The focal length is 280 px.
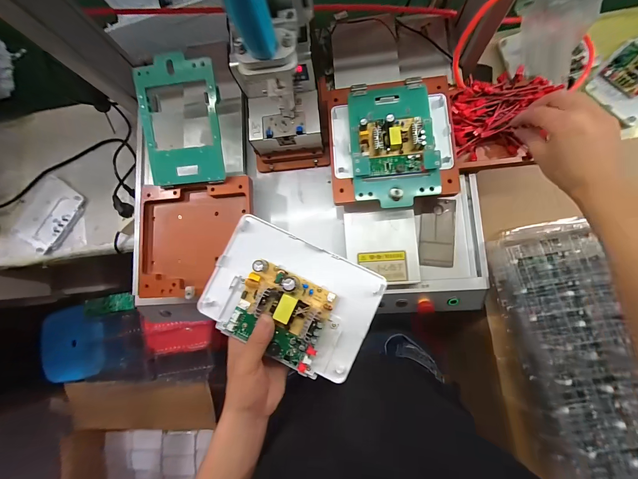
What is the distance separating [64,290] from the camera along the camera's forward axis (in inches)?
40.75

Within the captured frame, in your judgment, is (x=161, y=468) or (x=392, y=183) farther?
(x=161, y=468)

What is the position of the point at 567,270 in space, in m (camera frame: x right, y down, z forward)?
(0.384, 0.047, 0.425)

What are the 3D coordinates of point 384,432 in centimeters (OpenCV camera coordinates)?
(10.6, 31.2, 44.4)

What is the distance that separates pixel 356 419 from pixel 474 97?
1.881 ft

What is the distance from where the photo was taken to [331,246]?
48.2 cm

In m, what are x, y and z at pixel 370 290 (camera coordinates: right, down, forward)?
(0.059, 0.059, 0.315)

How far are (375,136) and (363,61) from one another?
0.194 m

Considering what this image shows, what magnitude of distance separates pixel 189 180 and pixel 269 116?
0.177 m

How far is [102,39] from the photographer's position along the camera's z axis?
1.589ft

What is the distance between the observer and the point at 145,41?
21.95 inches

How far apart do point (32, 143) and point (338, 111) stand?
924mm

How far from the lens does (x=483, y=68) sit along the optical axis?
63.7cm

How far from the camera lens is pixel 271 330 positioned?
11.55 inches

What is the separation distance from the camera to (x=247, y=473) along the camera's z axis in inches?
12.21

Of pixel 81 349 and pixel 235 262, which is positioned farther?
pixel 81 349

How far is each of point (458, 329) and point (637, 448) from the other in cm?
49.9

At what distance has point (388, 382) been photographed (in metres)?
0.475

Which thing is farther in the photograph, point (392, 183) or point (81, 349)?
point (81, 349)

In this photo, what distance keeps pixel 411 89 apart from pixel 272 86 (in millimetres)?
237

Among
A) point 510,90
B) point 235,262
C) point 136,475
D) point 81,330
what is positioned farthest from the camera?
point 136,475

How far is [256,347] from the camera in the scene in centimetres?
28.9

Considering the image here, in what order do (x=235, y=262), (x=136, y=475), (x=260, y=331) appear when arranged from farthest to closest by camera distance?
1. (x=136, y=475)
2. (x=235, y=262)
3. (x=260, y=331)
